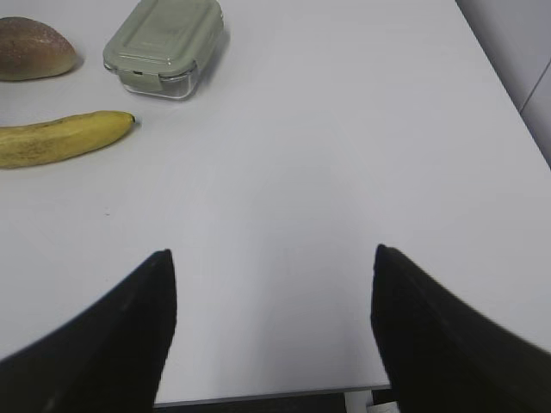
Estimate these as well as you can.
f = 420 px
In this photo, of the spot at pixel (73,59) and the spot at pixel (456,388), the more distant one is the spot at pixel (73,59).
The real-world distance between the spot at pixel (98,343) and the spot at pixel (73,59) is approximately 0.524 m.
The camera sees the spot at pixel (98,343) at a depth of 0.075 m.
